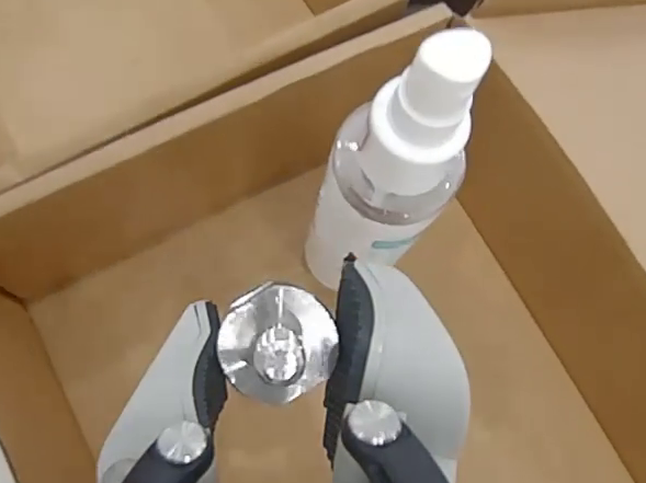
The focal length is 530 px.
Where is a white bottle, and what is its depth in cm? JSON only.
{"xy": [395, 171], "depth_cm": 13.7}
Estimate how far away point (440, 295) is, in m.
0.243
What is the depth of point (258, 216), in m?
0.247
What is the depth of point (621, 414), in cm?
21.9
